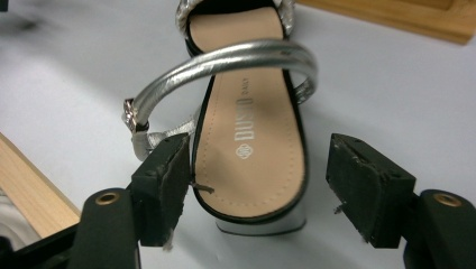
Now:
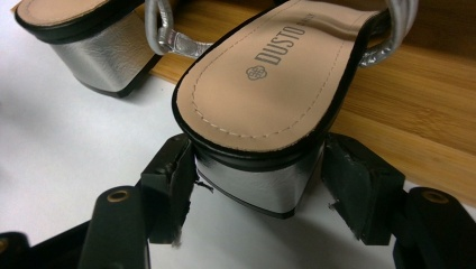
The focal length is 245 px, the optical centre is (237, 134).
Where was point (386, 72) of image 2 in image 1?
out of view
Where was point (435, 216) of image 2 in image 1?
on the gripper
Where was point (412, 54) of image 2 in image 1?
out of view
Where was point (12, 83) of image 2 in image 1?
out of view
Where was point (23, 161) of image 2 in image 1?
[100, 19]
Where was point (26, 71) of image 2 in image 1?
out of view
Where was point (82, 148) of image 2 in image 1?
[138, 10]
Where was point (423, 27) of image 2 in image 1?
out of view
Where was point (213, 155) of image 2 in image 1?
on the gripper
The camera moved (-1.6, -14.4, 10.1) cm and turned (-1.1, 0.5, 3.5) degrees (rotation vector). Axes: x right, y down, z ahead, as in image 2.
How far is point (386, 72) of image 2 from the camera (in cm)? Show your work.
Match in image 1: out of view, so can't triangulate
Depth by eye ≈ 14.3 cm
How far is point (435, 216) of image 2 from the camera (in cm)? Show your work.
Match in image 1: it moves with the camera, so can't triangulate
Depth by eye ≈ 5.5 cm
